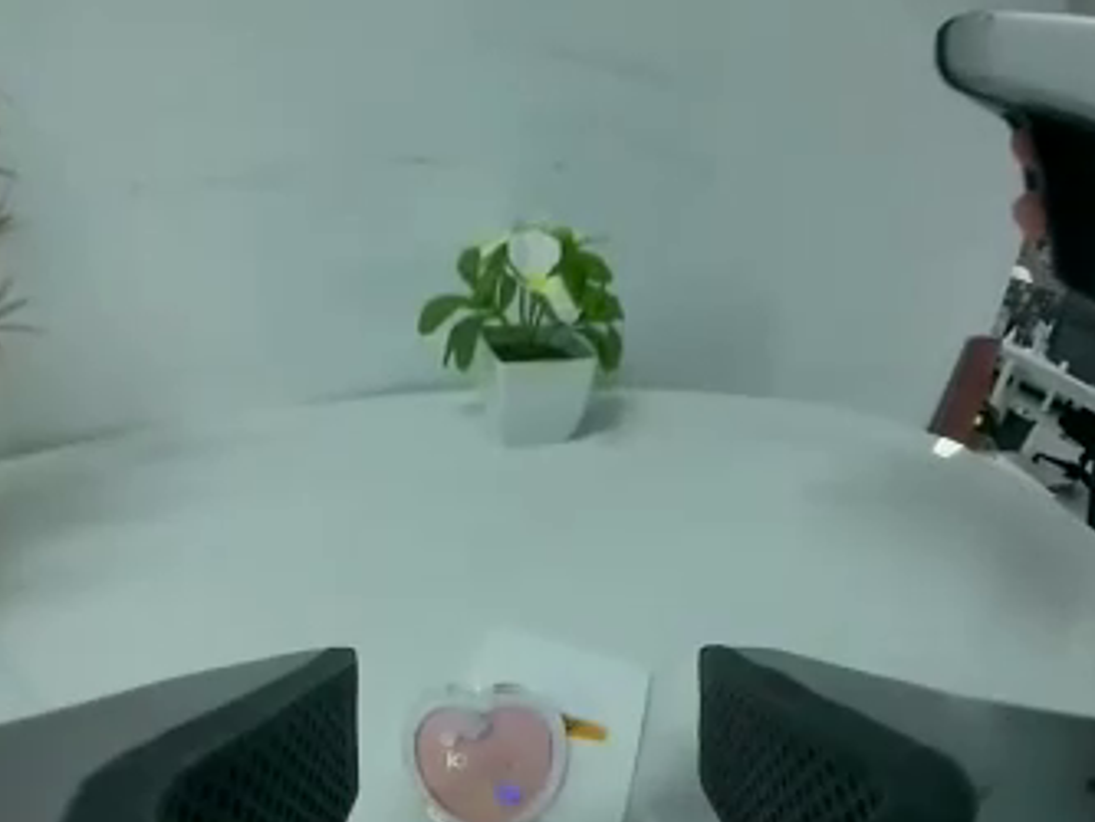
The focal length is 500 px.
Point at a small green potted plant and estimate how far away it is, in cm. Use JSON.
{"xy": [527, 327], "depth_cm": 31.2}
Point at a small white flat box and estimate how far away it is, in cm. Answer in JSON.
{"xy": [596, 725], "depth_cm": 16.7}
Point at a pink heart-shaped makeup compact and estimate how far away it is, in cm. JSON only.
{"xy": [485, 761], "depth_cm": 14.7}
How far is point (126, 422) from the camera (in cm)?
30.1
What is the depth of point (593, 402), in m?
0.43
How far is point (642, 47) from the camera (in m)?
0.35
